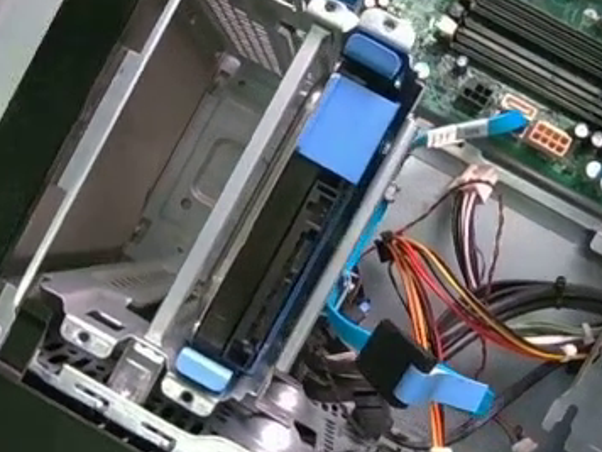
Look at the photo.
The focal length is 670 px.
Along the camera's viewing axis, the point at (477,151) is 13 inches out.
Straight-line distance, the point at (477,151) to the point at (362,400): 6 inches.
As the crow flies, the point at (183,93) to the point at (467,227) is 6 inches.
